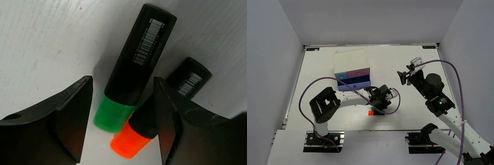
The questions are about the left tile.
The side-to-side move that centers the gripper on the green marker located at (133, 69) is 0.3 inches to the right.
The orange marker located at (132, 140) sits 6.6 inches from the camera.
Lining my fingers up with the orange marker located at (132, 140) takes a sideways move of 0.3 inches to the right.
